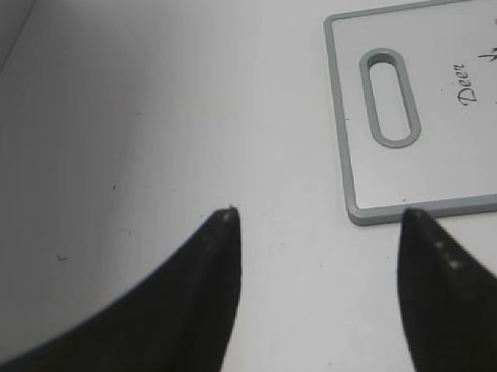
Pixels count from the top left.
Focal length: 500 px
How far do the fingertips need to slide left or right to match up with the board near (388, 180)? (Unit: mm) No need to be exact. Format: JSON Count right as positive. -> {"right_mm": 56}
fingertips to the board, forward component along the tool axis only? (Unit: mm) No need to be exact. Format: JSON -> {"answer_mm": 229}
